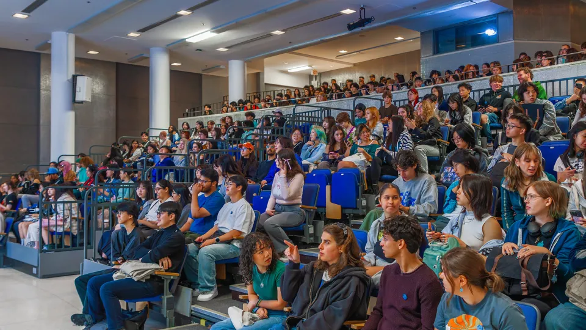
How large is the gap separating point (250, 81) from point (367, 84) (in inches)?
380

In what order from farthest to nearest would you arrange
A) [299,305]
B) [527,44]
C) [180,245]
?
[527,44], [180,245], [299,305]

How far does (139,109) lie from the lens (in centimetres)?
1931

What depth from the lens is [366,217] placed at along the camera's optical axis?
416 centimetres

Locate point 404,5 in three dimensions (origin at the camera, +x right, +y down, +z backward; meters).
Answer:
(2.75, -3.92, -12.86)

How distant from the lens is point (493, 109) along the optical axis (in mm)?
7539

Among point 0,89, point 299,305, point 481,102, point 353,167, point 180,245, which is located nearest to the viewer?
point 299,305

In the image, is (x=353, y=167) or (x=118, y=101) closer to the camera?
(x=353, y=167)

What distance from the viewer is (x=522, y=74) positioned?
6934 millimetres

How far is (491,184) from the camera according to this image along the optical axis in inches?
128

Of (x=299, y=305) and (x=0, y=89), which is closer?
(x=299, y=305)

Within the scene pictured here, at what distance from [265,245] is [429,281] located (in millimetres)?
1398

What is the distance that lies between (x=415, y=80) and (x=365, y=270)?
991 cm

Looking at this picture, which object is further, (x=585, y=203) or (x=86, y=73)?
(x=86, y=73)

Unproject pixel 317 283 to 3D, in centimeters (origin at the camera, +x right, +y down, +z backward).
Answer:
(15, 74, -326)

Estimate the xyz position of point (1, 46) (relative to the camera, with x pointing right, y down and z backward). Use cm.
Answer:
(-905, -367, -1619)

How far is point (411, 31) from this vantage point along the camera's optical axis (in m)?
16.5

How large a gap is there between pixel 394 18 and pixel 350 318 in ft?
40.2

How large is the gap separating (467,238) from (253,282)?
155 centimetres

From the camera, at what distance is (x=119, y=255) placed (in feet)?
17.7

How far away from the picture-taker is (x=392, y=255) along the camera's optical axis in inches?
113

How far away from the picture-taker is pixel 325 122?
8.14 m

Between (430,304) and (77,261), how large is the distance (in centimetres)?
612
